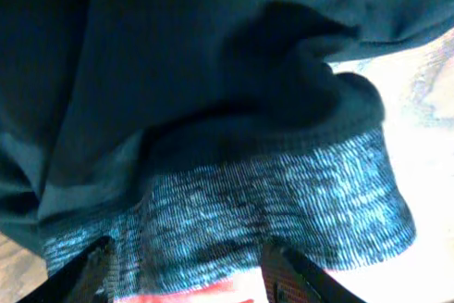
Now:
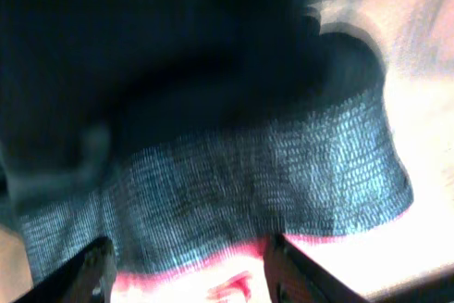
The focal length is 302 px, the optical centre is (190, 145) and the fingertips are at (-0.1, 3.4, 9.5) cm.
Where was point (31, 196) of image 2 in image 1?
[59, 216]
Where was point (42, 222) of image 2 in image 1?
[67, 239]
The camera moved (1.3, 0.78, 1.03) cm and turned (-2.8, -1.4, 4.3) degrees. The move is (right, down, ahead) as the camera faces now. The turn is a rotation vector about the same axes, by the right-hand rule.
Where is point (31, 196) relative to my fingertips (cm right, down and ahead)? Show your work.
In image 1: (59, 216)
Lens distortion: small
Without the rotation = (59, 216) rotated by (2.8, 1.4, -4.3) degrees = (74, 209)
Disparity in x = 74 - 31 = 43 px
Pixels from centre = 74 - 190 = -116 px
Depth = (focal length × move right - pixels from centre × move ahead) / disparity = (302 × 1.3 - (-116) × 1.03) / 43 = (392.6 - (-119.48)) / 43 = 512.08 / 43 = 11.9 cm
Right of the camera = (x - centre x) × depth / focal length = (31 - 190) × 11.9 / 302 = -6.3 cm
Down from the camera = (y - centre y) × depth / focal length = (196 - 145) × 11.9 / 302 = 2.0 cm
From the fingertips = (right, down, depth) - fingertips = (-6.3, 2.0, 11.9) - (-0.1, 3.4, 9.5) = (-6.2, -1.4, 2.4) cm
Would the fingertips close on that exact spot? no
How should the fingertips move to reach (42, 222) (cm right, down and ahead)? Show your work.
In image 1: (67, 239)
Lens distortion: small
Without the rotation = (67, 239) rotated by (2.8, 1.4, -4.3) degrees = (84, 231)
Disparity in x = 84 - 42 = 42 px
Pixels from centre = 84 - 190 = -106 px
Depth = (focal length × move right - pixels from centre × move ahead) / disparity = (302 × 1.3 - (-106) × 1.03) / 42 = (392.6 - (-109.18)) / 42 = 501.78 / 42 = 11.9 cm
Right of the camera = (x - centre x) × depth / focal length = (42 - 190) × 11.9 / 302 = -5.8 cm
Down from the camera = (y - centre y) × depth / focal length = (222 - 145) × 11.9 / 302 = 3.0 cm
From the fingertips = (right, down, depth) - fingertips = (-5.8, 3.0, 11.9) - (-0.1, 3.4, 9.5) = (-5.7, -0.4, 2.4) cm
Would the fingertips close on that exact spot? no
